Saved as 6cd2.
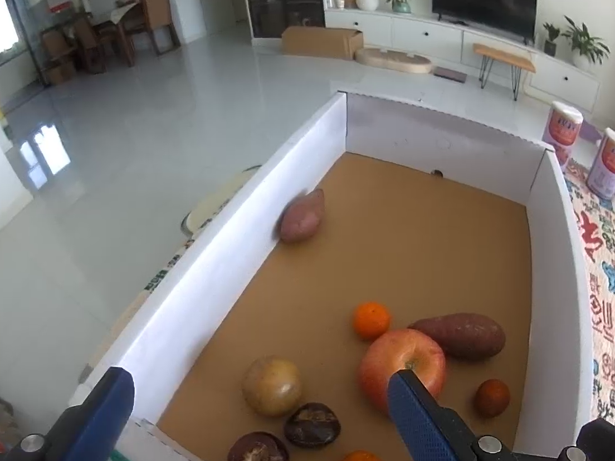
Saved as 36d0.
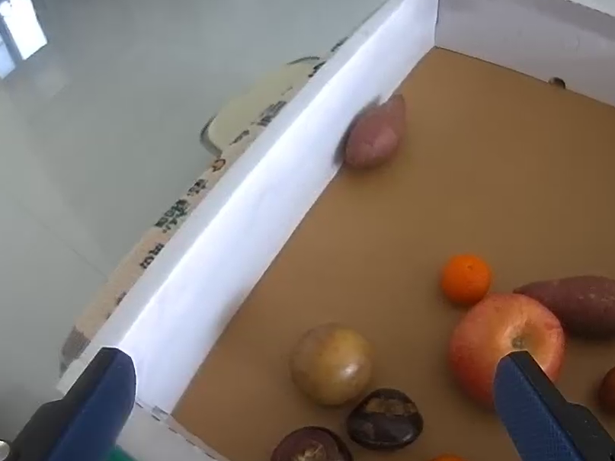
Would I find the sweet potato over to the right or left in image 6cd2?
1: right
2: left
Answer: 1
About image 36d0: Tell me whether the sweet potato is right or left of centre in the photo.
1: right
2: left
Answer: 1
